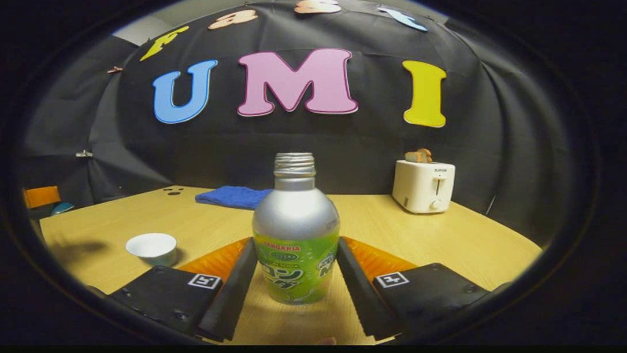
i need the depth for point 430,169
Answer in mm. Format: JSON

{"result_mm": 397}

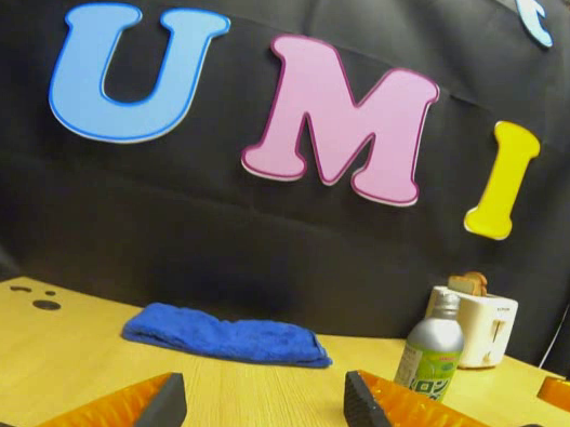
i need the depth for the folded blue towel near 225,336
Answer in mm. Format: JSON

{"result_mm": 582}

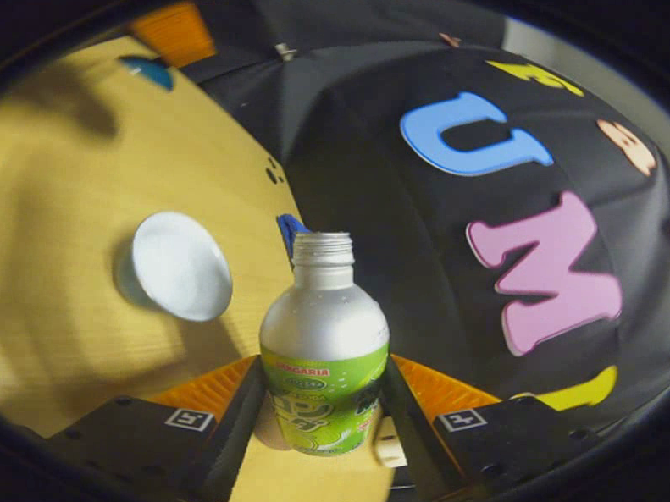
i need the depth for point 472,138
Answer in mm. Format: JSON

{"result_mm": 484}

